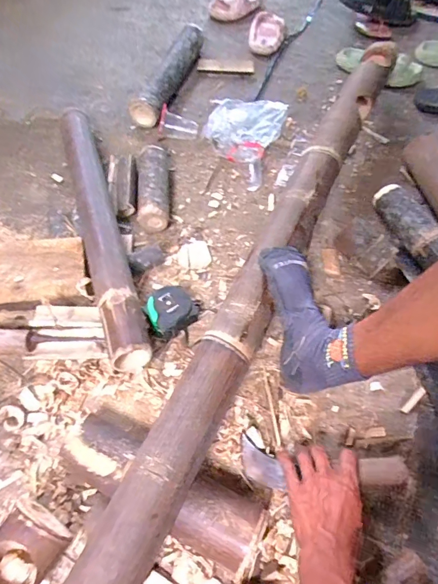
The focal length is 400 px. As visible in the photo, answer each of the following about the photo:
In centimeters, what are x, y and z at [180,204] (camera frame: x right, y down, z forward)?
(-8.0, -18.1, 83.5)

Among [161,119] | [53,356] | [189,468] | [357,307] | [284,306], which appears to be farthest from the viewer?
[161,119]

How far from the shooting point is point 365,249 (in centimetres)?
72.9

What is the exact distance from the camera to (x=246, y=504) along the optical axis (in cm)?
52.0

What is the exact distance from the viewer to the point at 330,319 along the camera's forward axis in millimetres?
697

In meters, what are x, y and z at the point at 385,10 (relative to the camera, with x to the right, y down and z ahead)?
(0.463, -0.783, 1.129)

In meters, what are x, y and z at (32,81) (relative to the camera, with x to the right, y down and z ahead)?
(-0.464, -0.522, 1.005)

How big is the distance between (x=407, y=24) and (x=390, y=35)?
0.078 metres

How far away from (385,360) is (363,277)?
0.973ft

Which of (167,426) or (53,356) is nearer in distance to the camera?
(167,426)

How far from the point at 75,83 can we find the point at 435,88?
0.897 metres

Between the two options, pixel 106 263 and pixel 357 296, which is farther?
pixel 357 296

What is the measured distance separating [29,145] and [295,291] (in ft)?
2.319

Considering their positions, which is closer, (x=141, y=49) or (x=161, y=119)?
(x=161, y=119)

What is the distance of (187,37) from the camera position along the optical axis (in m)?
1.007

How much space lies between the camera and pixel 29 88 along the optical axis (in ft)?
3.282

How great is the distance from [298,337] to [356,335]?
0.280 feet

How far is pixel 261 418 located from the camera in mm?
613

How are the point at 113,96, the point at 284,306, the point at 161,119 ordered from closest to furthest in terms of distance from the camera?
the point at 284,306
the point at 161,119
the point at 113,96

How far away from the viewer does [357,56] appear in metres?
1.073

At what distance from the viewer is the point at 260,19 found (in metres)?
1.115

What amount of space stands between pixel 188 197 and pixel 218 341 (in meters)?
0.404

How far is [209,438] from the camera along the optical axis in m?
0.509
